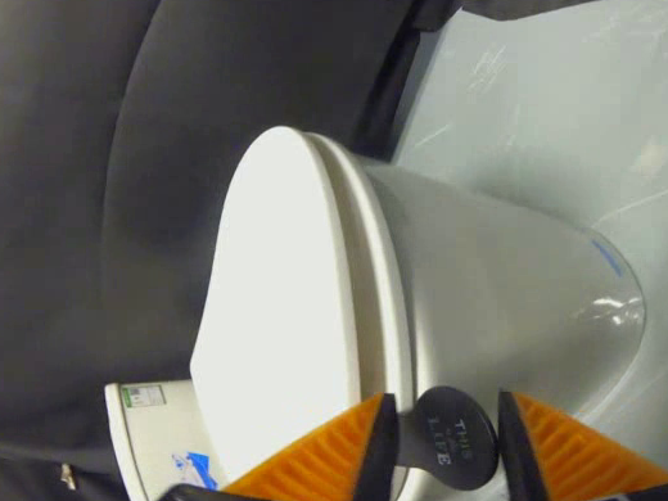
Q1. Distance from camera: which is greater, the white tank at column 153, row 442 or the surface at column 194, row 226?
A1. surface at column 194, row 226

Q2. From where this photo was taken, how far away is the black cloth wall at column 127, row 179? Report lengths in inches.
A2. 29

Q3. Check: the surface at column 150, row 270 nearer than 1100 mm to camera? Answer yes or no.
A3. Yes.

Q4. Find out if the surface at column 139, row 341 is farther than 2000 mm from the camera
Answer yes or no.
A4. No.

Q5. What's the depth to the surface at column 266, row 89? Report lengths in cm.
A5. 77

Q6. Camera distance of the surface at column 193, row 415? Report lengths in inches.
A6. 23

